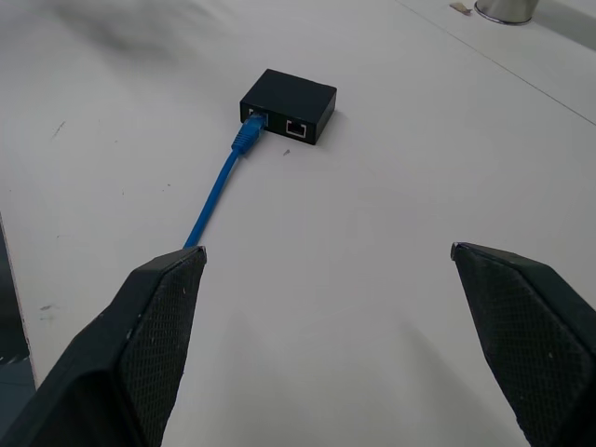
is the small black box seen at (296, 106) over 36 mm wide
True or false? True.
